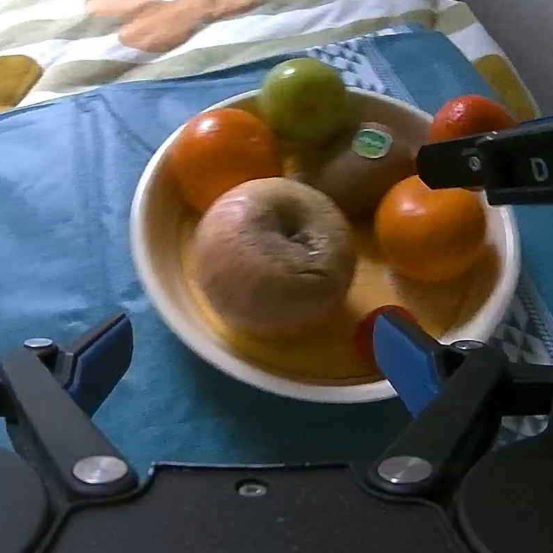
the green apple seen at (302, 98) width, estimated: 5 cm.
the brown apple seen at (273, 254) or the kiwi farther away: The kiwi.
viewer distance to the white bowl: 23 cm.
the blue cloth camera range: 31 cm.
